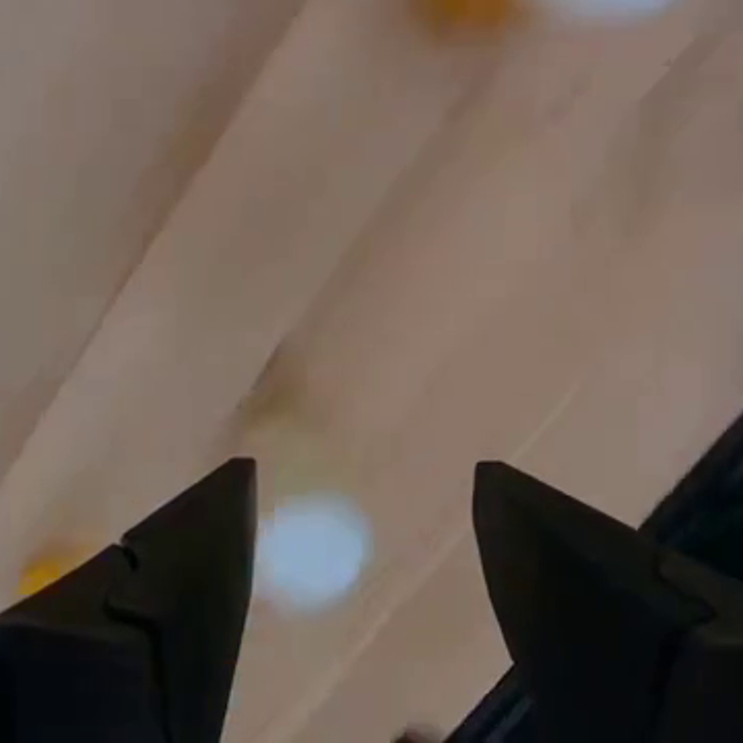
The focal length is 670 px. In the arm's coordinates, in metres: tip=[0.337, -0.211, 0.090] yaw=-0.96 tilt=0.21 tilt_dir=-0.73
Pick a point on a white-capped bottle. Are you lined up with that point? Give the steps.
White-capped bottle: pixel (314, 556)
Going straight down, the gripper lands at: (277, 340)
Offset right in the picture ≈ 0.013 m
Offset up in the picture ≈ -0.082 m
Picture right, in the arm's axes = (cos(yaw), sin(yaw)) = (cos(-0.96), sin(-0.96)) = (0.574, -0.819)
Picture up, in the arm's axes = (-sin(yaw), cos(yaw)) = (0.819, 0.574)
Move = offset right · picture right + offset up · picture up = 0.013 · (0.574, -0.819) + (-0.082) · (0.819, 0.574) = (-0.060, -0.058) m
Target = tip + move = (0.337, -0.211) + (-0.060, -0.058) = (0.277, -0.269) m
Length of the move = √((-0.060)² + (-0.058)²) = 0.083 m
Lined up (within 0.02 m)? 0.083 ≥ 0.02, so no
